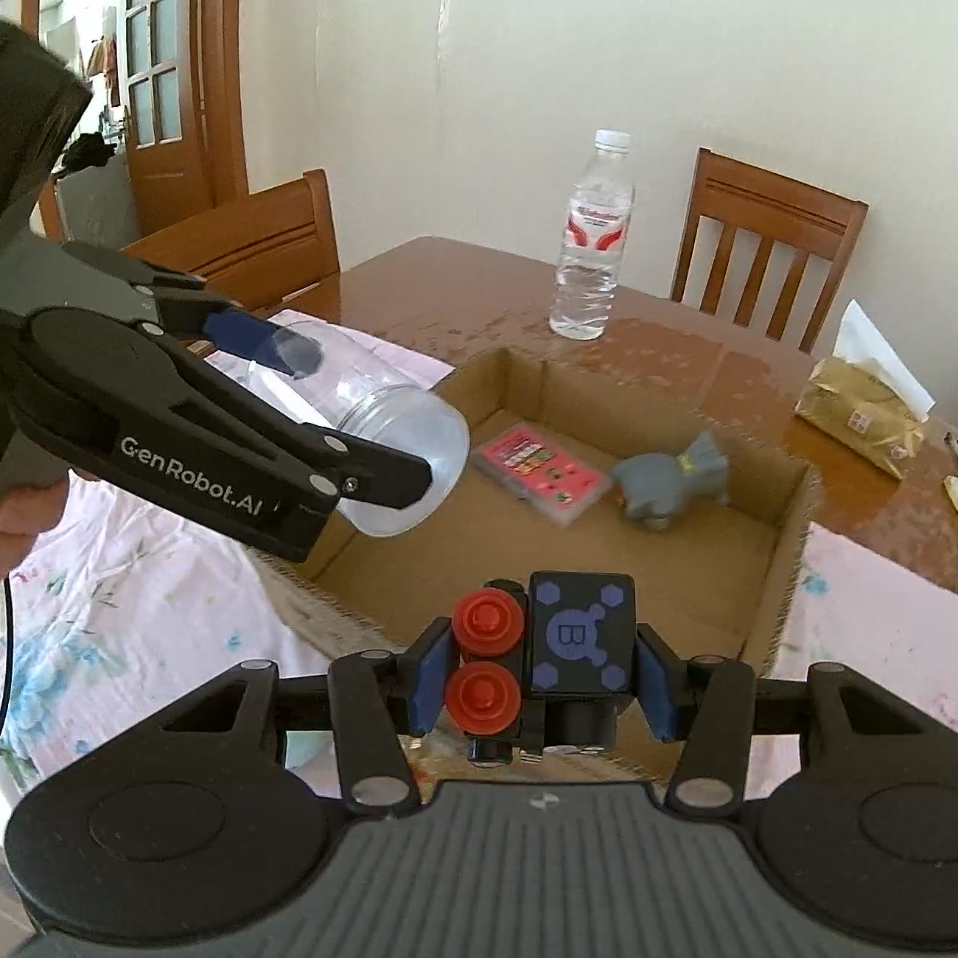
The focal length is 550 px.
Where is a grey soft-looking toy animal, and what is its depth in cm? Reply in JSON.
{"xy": [658, 483], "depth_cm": 34.2}
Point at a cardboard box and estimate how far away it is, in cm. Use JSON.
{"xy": [715, 580], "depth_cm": 33.9}
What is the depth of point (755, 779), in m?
0.26
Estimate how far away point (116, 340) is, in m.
0.09
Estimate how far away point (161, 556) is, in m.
0.31
